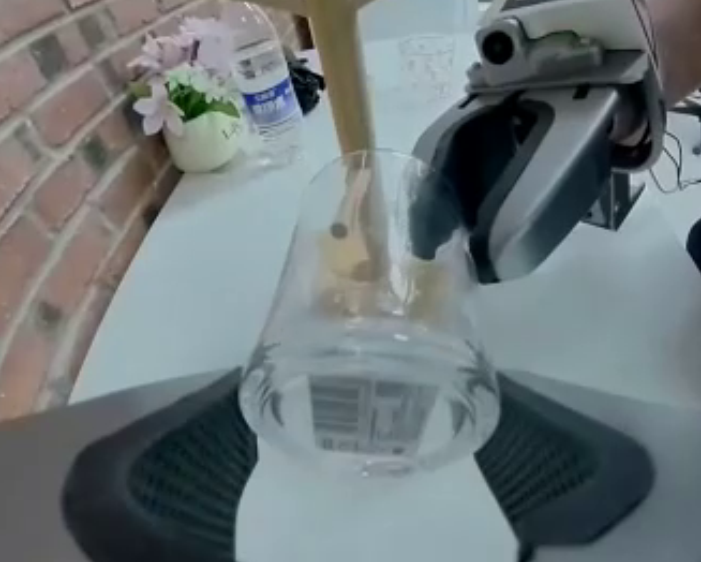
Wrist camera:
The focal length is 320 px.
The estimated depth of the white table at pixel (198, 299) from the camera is 12 inches.
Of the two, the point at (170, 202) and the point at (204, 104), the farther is the point at (170, 202).
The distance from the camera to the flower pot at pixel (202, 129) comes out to 15 inches.
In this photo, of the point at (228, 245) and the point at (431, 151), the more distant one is the point at (228, 245).
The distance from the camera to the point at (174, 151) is 16 inches.
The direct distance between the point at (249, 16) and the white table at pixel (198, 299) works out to 12 inches.
